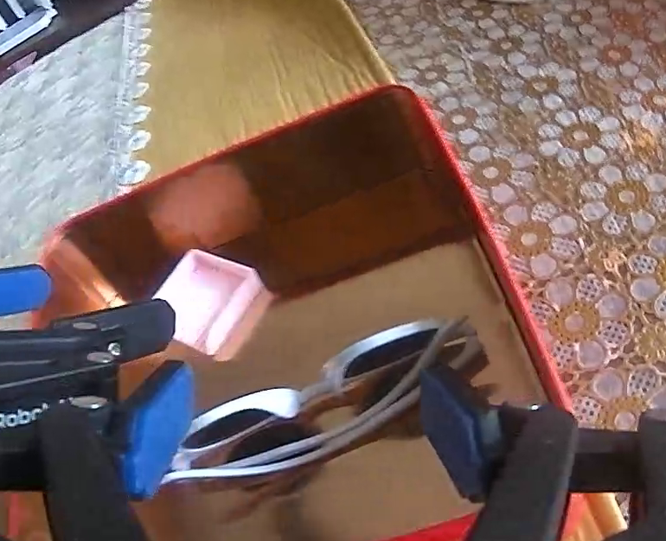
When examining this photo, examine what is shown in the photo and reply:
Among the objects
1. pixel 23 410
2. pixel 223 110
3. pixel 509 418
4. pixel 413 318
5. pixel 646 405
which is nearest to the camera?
pixel 509 418

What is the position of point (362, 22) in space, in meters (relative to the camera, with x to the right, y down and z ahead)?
(0.021, -0.171, 0.423)

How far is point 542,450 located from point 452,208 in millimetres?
207

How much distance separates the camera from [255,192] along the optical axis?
0.291 m

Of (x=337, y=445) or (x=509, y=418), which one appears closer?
(x=509, y=418)

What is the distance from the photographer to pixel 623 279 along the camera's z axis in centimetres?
24.0

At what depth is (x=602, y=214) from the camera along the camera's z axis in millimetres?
262

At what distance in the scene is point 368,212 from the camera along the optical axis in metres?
0.300

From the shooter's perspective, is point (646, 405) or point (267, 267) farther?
point (267, 267)

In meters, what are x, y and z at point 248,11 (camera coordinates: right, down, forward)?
(-0.067, -0.206, 0.484)

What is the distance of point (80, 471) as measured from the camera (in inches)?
2.85

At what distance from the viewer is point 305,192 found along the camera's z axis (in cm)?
29.7

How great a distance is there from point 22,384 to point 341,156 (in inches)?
7.26

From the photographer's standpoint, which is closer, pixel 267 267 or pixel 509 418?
pixel 509 418

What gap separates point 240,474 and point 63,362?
94 mm

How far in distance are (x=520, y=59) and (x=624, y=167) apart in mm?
104

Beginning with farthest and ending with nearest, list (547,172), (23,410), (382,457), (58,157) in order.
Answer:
(58,157), (547,172), (382,457), (23,410)

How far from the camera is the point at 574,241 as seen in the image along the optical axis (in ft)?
0.853

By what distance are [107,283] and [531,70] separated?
0.824ft

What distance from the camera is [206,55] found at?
468mm

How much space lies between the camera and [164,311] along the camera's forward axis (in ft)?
0.705

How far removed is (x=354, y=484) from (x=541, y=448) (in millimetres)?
157

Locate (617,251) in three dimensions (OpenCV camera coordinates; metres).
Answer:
(0.118, -0.006, 0.249)
